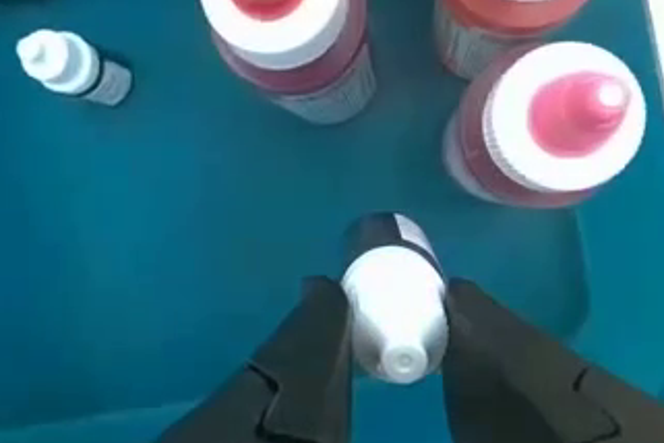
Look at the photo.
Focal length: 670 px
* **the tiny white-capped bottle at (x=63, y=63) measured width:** 1.7 centimetres
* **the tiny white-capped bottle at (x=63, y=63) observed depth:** 19.0 centimetres
